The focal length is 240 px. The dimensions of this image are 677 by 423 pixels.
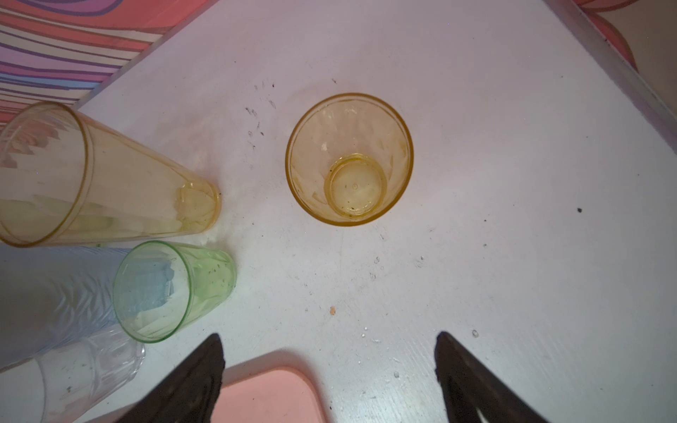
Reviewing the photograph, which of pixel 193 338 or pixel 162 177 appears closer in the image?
pixel 162 177

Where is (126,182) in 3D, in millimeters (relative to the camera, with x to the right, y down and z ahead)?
(-129, -18, 154)

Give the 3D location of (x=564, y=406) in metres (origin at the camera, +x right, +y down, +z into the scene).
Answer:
(0.192, 0.146, 0.189)

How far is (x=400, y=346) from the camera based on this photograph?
217 millimetres

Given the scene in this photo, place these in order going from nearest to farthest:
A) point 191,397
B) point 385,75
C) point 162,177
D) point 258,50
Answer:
point 191,397 → point 162,177 → point 385,75 → point 258,50

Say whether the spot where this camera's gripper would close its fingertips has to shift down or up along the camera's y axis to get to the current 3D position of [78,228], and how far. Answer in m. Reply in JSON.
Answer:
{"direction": "up", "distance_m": 0.041}

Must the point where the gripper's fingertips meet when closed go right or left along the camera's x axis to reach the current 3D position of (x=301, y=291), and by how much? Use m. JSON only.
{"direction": "left", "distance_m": 0.022}

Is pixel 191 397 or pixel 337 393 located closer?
pixel 191 397

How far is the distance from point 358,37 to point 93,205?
0.903ft

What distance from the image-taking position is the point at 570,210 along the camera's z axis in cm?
20.2

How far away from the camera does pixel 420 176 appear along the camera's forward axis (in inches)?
9.07

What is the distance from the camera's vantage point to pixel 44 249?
0.579 ft

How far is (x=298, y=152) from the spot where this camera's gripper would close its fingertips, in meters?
0.121

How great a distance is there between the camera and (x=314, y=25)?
0.896ft

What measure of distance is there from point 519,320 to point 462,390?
178mm

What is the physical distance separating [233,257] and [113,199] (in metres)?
0.129

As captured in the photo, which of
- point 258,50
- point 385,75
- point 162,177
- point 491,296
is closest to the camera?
point 162,177

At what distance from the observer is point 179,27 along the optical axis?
12.90 inches

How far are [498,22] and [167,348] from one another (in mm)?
471

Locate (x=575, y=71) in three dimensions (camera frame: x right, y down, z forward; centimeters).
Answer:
(22.7, -11.8, 21.4)

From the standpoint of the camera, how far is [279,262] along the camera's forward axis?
9.80 inches

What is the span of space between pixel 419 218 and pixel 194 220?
218mm

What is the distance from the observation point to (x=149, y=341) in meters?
0.181

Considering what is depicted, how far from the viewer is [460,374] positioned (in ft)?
0.248

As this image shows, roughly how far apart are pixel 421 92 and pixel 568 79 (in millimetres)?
125

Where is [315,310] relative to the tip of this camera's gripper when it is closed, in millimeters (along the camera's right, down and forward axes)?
(-8, 43, 142)

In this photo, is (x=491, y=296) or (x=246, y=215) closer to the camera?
(x=491, y=296)
